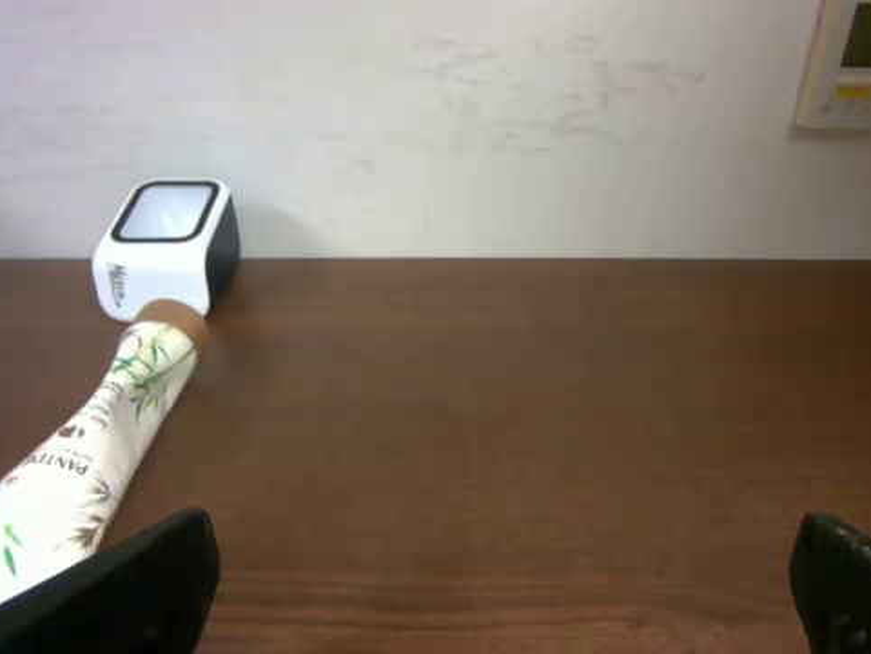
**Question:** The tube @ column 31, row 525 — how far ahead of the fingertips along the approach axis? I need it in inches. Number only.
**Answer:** 5.3

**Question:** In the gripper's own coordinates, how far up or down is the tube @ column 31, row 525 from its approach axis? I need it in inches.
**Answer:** down by 5.0

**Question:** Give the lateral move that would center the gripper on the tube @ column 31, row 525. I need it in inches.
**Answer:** left by 8.6

